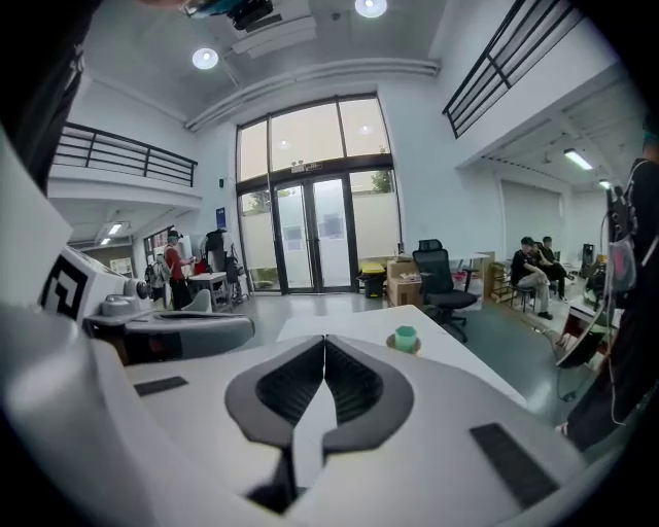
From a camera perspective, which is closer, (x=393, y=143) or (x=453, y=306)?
(x=453, y=306)

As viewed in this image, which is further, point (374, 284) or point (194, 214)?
point (194, 214)

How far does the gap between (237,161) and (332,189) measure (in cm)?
255.4

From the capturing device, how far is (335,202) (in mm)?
3013

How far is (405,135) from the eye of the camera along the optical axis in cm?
231.2

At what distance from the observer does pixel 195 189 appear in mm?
2973

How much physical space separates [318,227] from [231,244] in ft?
6.117

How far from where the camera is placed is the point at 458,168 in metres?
2.170

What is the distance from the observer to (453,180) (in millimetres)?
2259

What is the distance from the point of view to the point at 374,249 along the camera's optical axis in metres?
3.014

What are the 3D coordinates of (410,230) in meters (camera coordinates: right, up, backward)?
(1.504, 0.536, -2.569)

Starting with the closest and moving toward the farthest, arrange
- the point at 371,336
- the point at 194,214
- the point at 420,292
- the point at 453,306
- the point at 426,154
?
the point at 371,336, the point at 453,306, the point at 420,292, the point at 426,154, the point at 194,214

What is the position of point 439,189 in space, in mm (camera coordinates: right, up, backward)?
(2072, 1289, -2353)

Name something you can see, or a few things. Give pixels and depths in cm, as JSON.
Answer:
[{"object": "cup", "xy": [405, 336], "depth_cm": 43.4}]

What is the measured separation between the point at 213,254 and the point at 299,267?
1856 millimetres

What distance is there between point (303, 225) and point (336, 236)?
0.724 metres

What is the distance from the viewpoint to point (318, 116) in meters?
2.748

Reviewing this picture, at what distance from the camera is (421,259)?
1891 millimetres
